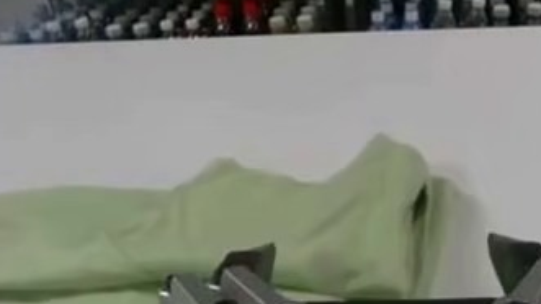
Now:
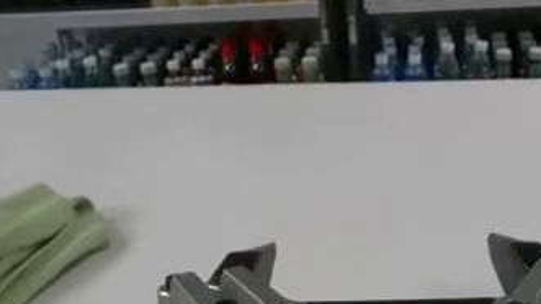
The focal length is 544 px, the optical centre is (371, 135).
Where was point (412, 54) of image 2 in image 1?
[409, 11]
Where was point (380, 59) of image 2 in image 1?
[375, 17]
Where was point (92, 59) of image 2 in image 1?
[83, 20]
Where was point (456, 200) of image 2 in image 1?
[455, 146]
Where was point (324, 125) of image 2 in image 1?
[321, 75]
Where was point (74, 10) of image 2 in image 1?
out of view
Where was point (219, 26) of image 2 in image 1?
out of view
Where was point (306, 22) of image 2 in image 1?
out of view
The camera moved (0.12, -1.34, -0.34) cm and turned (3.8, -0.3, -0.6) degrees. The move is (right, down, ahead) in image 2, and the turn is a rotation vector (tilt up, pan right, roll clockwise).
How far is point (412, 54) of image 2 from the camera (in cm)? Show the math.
Same point in image 1: (409, 11)
Lens distortion: small
Without the rotation = (409, 11) rotated by (-3.8, 0.3, 0.6) degrees = (412, 49)
Parallax in y = 49 - 54 = -5 px, too small to triangulate
Estimated depth: about 140.8 cm
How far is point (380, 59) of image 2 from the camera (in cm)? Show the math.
Same point in image 1: (375, 17)
Lens distortion: small
Without the rotation = (375, 17) rotated by (-3.8, 0.3, 0.6) degrees = (379, 54)
Parallax in y = 54 - 59 = -5 px, too small to triangulate
Estimated depth: about 138.8 cm
